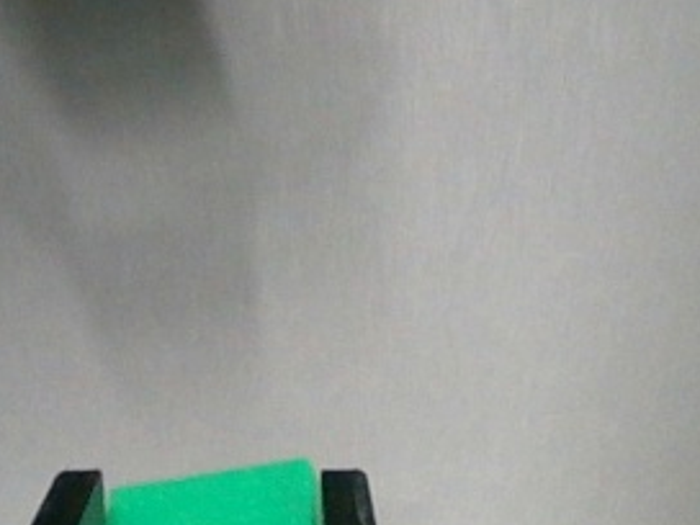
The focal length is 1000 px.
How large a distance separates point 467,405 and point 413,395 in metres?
0.017

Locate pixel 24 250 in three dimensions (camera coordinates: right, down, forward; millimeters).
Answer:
(-79, -3, 238)

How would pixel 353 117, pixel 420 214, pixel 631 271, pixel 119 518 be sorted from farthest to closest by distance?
pixel 631 271
pixel 420 214
pixel 353 117
pixel 119 518

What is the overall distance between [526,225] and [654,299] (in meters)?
0.048

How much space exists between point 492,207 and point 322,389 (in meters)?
0.081

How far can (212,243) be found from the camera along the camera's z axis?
0.241 metres

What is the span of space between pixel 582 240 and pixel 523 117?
44 millimetres

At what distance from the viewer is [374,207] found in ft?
0.773

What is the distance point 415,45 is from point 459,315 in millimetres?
88

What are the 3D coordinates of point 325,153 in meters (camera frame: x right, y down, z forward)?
(-0.006, -0.025, 0.222)

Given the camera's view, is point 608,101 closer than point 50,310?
Yes

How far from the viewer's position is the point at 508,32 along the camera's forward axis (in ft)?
0.661

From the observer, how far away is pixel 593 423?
30.9cm

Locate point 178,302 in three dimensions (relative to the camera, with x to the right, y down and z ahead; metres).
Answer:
(-0.044, 0.010, 0.256)

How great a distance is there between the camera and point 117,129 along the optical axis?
212mm

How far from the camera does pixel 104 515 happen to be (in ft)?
0.520

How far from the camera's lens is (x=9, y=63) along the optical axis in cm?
19.8

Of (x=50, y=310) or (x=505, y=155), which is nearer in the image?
(x=505, y=155)

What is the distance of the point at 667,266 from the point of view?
25.9 cm

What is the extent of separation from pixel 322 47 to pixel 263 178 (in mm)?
38

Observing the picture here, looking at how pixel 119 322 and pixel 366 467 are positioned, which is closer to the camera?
pixel 119 322

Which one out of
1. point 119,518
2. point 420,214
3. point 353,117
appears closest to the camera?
point 119,518

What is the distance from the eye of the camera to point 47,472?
0.311 meters
